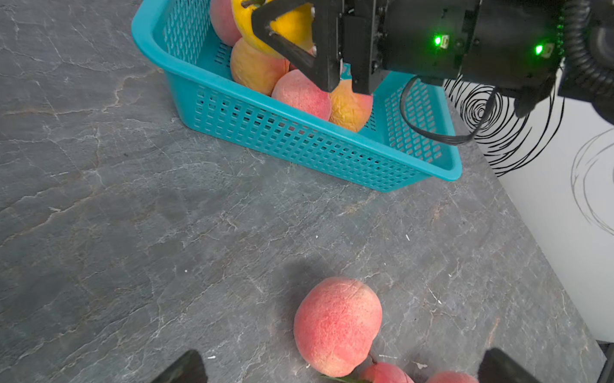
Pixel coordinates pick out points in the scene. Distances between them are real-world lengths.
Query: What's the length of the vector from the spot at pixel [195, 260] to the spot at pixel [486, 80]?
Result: 0.273m
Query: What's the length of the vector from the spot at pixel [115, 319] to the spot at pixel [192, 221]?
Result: 0.093m
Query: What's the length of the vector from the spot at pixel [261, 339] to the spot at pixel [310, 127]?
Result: 0.188m
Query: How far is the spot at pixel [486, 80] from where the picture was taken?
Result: 0.180m
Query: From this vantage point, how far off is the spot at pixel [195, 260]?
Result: 0.278m
